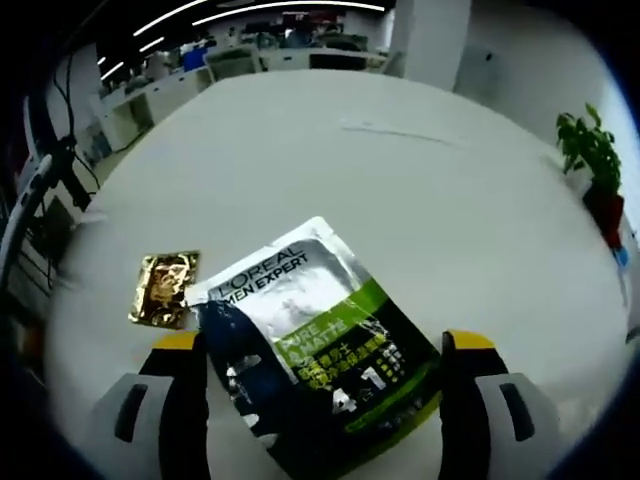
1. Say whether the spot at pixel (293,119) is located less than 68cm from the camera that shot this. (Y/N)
Y
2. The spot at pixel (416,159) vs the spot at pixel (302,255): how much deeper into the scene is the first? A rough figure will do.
approx. 9cm
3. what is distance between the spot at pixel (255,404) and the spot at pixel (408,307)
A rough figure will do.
approx. 12cm
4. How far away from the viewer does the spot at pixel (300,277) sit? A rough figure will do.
approx. 15cm
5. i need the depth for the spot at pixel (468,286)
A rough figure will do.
approx. 15cm
